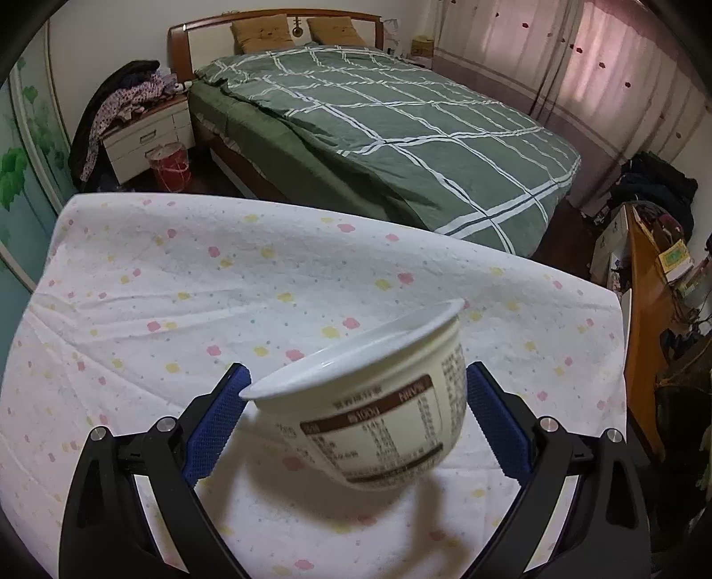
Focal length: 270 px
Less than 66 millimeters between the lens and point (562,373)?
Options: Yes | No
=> No
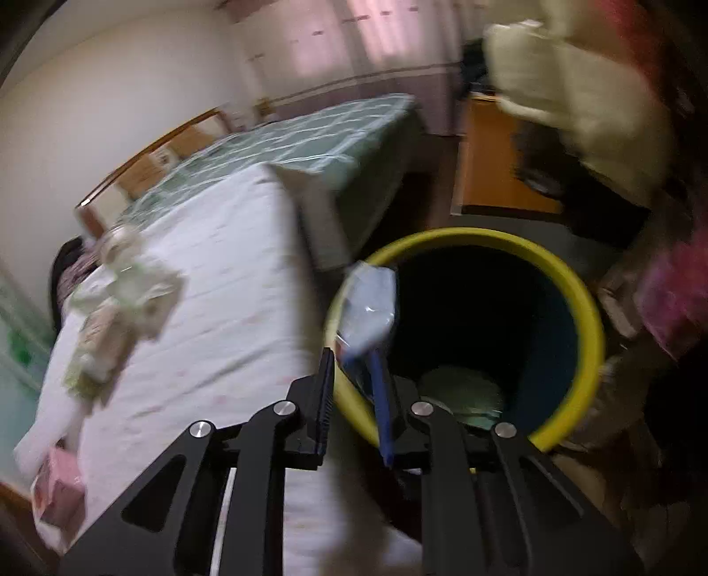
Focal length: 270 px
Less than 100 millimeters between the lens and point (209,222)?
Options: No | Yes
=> No
